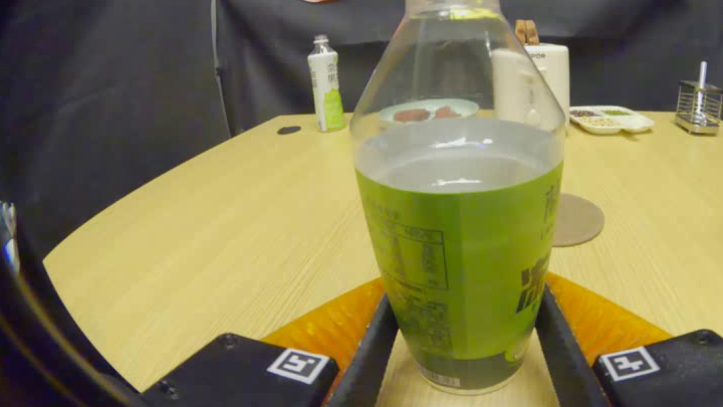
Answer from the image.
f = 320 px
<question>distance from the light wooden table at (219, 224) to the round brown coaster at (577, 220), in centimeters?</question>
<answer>around 36.5 centimeters</answer>
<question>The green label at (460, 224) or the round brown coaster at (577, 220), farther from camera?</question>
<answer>the round brown coaster</answer>
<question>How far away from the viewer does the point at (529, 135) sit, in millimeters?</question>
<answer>around 71 millimeters</answer>
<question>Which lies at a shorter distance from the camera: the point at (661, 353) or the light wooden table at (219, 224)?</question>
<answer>the point at (661, 353)</answer>
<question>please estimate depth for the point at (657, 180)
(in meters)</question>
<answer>around 0.257 meters</answer>
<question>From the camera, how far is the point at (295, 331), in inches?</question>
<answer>around 4.4 inches</answer>
